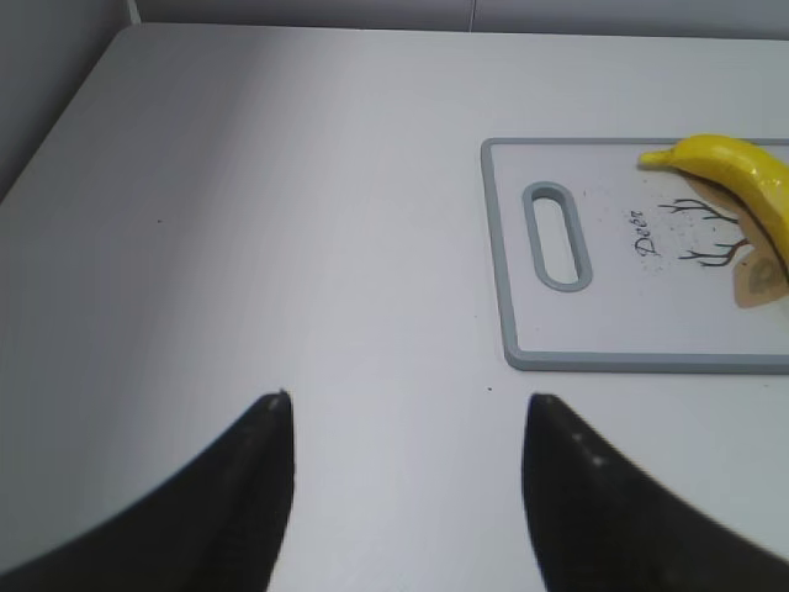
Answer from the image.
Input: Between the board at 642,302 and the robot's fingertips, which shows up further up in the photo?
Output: the board at 642,302
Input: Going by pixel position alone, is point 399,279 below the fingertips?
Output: no
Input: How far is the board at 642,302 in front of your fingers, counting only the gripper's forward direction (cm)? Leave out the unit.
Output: 28.2
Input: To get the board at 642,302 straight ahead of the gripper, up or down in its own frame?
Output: down
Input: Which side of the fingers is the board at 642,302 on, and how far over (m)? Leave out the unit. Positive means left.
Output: -0.163
